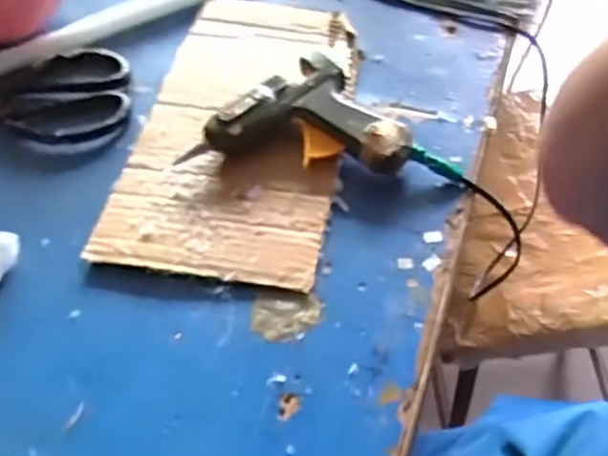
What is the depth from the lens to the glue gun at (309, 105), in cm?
49.3
